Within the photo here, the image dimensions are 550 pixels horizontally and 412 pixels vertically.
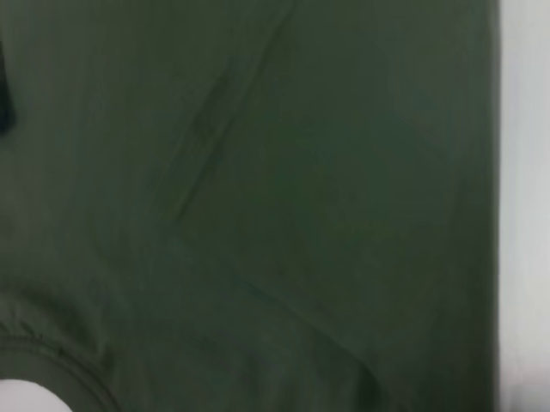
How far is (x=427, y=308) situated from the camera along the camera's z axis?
0.21 metres

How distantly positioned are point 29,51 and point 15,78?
0.02 metres

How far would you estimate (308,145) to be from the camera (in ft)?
0.80

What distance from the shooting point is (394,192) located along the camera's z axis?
0.22 meters

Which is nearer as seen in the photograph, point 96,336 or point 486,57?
point 486,57

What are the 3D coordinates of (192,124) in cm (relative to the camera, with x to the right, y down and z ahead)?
(-4.7, -4.5, 28.3)

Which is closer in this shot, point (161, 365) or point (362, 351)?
point (362, 351)

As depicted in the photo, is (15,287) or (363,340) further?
(15,287)

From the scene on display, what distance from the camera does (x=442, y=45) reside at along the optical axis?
0.21 meters

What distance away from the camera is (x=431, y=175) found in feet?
0.70

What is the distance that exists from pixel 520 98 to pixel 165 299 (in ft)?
0.64

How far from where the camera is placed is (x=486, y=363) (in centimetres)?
19.9

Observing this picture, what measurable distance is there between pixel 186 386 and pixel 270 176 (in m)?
0.12

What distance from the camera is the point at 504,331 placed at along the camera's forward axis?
0.643 ft

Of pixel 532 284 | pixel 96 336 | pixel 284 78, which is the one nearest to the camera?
pixel 532 284

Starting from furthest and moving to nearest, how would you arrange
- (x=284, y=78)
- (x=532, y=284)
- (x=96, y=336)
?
(x=96, y=336) > (x=284, y=78) > (x=532, y=284)

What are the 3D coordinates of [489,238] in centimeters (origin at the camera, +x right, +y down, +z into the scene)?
(8.0, 1.2, 20.0)

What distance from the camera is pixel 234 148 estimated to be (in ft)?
0.88

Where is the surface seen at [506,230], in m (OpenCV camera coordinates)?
(0.085, 0.009, 0.198)

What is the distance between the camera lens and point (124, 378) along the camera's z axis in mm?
295

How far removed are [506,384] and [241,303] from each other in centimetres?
12.1

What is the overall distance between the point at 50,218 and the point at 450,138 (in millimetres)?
254

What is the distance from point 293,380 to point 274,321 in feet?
0.09
